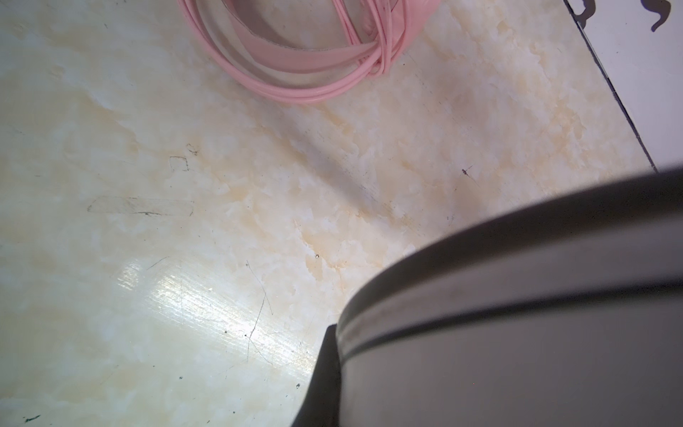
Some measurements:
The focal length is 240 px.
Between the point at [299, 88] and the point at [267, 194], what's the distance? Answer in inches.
3.8

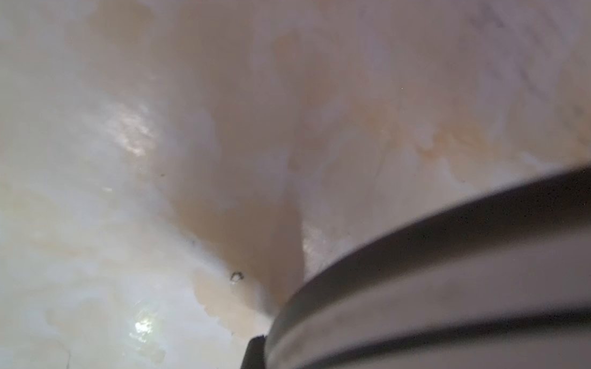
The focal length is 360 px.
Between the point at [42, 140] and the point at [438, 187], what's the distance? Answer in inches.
3.6

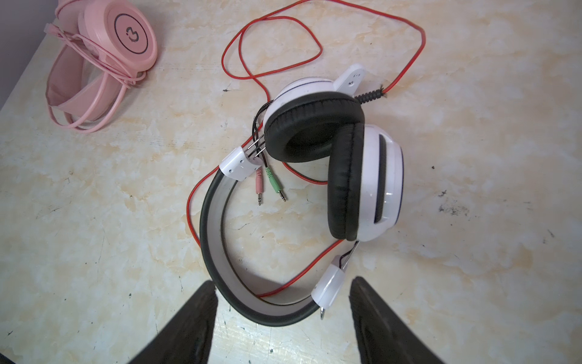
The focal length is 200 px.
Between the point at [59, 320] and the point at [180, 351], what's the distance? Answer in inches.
14.4

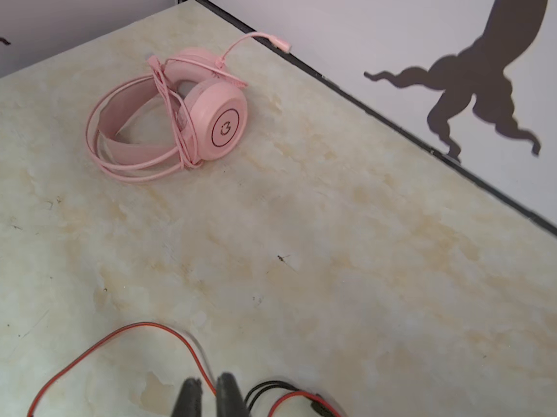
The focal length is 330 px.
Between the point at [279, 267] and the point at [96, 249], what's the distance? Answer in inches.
8.7

